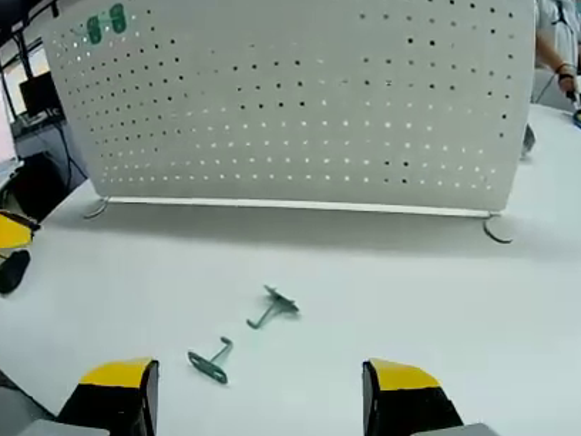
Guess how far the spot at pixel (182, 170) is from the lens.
43.7 centimeters
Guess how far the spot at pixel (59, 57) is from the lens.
33.7 centimeters
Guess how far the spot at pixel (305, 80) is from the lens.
32.4 centimeters
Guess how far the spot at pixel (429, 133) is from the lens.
33.1 centimeters
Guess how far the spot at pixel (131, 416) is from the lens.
5.9 centimeters
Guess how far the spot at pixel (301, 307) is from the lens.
29.9 centimeters
